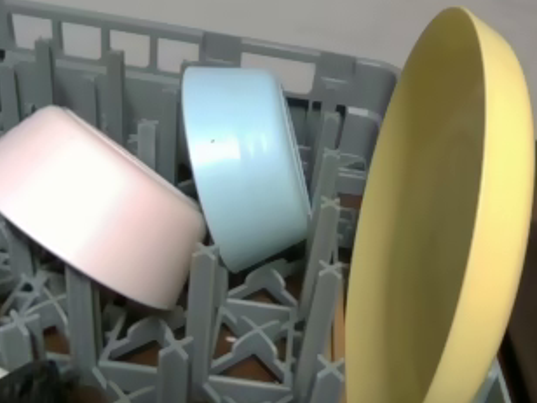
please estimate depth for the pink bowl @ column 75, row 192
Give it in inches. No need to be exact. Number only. 9
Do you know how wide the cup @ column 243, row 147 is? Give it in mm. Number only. 51
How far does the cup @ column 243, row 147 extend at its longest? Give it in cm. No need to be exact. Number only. 10
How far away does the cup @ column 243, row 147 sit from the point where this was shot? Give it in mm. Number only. 273
